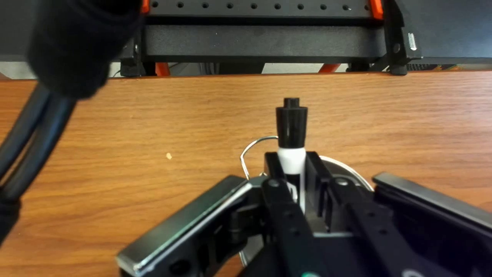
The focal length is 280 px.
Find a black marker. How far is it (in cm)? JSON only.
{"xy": [291, 156], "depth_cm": 15.7}
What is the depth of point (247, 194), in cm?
12.3
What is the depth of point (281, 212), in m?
0.099
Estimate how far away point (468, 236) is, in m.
0.097
